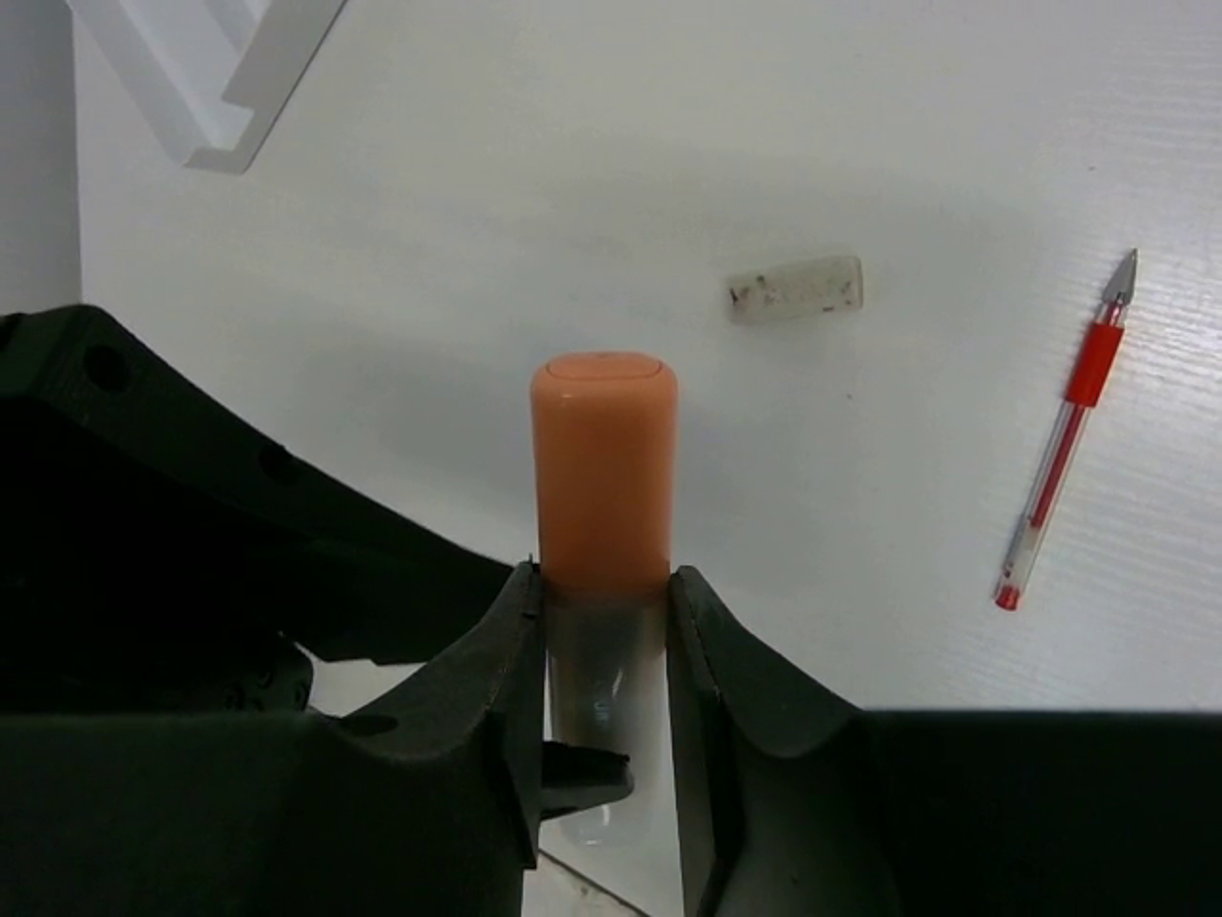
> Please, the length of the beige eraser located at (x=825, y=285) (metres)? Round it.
0.05
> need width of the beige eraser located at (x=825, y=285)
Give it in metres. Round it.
0.02
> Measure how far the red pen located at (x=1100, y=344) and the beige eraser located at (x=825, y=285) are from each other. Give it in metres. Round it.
0.10
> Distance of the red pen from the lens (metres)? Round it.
0.26
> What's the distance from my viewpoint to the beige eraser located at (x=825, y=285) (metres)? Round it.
0.30
